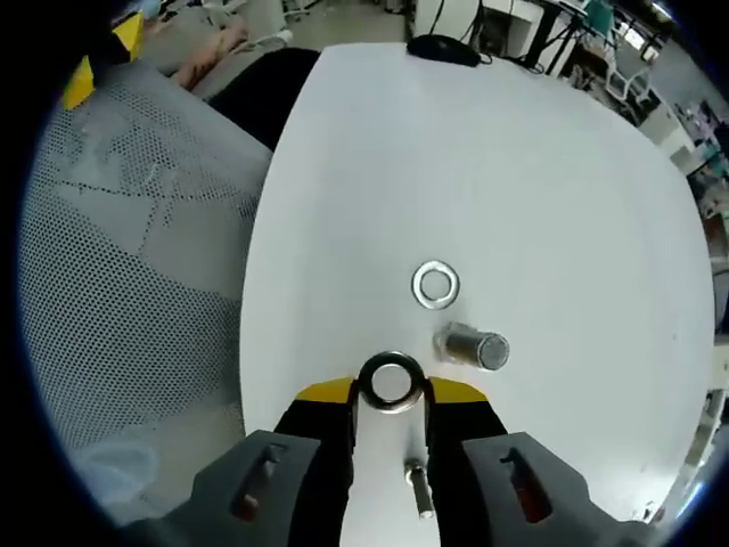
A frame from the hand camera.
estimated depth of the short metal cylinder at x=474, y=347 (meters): 0.107
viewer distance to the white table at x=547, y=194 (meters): 0.194
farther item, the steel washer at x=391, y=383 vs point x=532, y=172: point x=532, y=172
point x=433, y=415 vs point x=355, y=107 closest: point x=433, y=415
